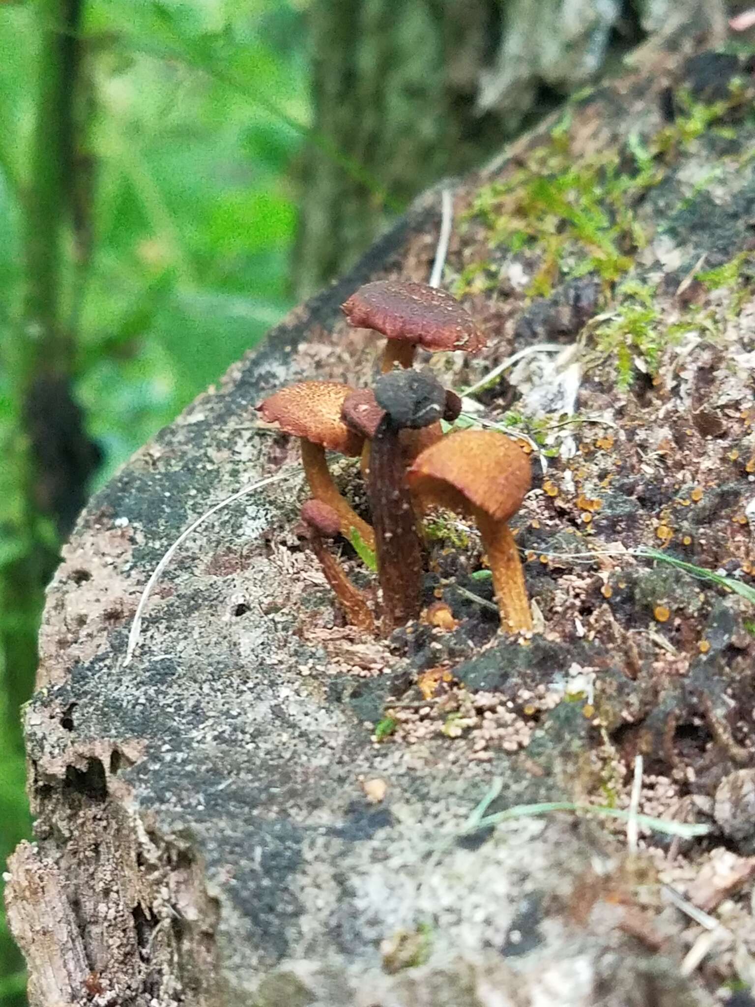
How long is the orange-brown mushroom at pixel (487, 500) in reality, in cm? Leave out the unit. 3.3
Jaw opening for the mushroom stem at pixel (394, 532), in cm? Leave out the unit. 0.7
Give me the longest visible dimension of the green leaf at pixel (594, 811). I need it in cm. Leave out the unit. 3.4
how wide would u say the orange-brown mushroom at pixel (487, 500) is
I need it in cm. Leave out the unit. 1.7
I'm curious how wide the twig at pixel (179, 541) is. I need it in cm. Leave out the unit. 0.1
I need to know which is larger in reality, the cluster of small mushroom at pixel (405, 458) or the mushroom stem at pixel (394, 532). cluster of small mushroom
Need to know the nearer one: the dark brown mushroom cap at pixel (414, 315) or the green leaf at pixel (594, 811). green leaf
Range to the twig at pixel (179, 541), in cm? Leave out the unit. 27.5
